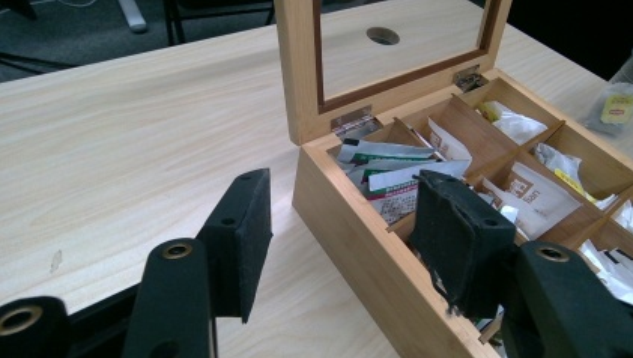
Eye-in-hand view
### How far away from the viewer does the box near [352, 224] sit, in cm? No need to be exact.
It's 20 centimeters away.

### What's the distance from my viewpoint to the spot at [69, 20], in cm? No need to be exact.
It's about 144 centimeters away.

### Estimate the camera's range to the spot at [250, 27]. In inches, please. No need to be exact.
It's 61 inches away.

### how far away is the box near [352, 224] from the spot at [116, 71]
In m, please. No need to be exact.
It comes to 0.32 meters.

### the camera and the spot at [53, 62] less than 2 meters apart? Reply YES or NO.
YES.

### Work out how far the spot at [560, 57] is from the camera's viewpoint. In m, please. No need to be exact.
Estimated at 0.50 meters.

